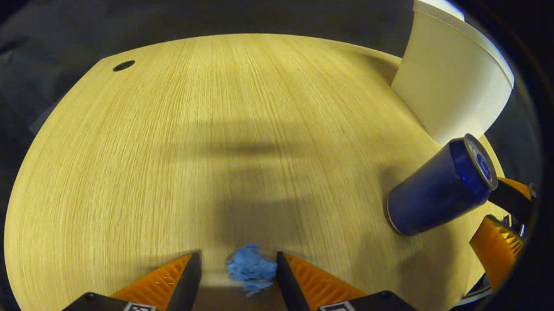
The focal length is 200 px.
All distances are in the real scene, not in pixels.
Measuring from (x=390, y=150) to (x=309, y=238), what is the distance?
6.42 inches

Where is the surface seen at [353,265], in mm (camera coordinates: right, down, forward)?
(71, 101, 138)

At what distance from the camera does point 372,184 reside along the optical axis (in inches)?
7.52

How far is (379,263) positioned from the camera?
0.141 m

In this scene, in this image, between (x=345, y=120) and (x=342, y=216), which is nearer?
(x=342, y=216)

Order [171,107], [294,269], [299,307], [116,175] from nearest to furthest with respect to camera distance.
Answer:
[299,307]
[294,269]
[116,175]
[171,107]

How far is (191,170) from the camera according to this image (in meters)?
0.173

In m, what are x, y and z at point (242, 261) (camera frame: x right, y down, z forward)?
(-0.021, 0.084, 0.121)

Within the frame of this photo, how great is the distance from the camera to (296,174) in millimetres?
185

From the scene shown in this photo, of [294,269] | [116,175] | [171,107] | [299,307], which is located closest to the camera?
[299,307]

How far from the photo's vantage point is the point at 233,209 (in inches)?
6.09

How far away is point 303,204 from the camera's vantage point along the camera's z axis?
6.57 inches

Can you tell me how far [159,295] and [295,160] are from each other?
167 mm

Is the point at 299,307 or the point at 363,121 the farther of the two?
the point at 363,121

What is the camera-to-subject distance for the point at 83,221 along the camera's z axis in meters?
0.116

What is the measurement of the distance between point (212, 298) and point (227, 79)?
0.301 metres

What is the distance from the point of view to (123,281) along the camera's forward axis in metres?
0.095

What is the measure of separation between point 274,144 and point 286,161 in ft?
0.083

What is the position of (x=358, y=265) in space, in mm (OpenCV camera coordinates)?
(76, 102, 138)

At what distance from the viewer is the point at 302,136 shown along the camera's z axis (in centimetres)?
21.8

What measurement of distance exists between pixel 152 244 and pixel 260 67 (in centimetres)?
31.9

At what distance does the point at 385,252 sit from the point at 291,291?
0.112 meters
